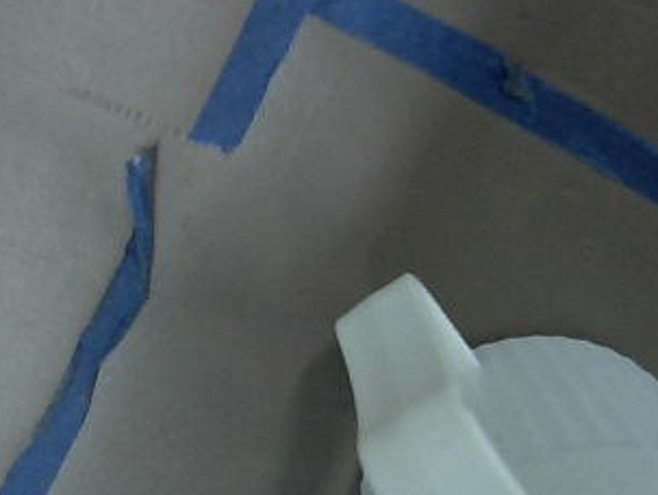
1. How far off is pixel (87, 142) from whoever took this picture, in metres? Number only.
0.205
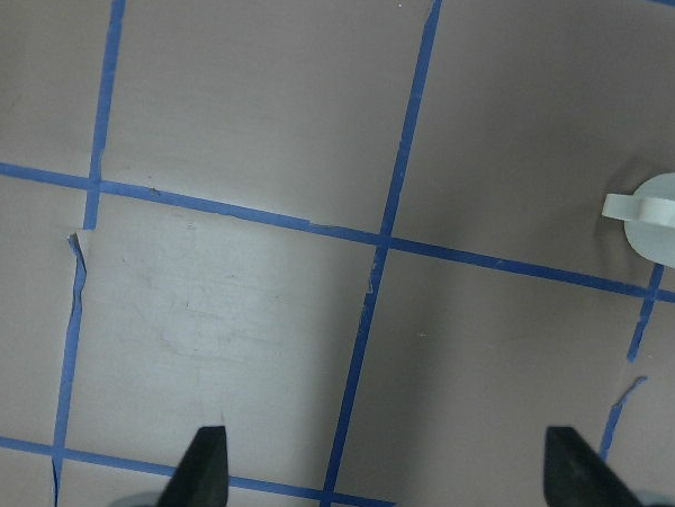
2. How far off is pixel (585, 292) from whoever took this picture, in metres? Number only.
0.454
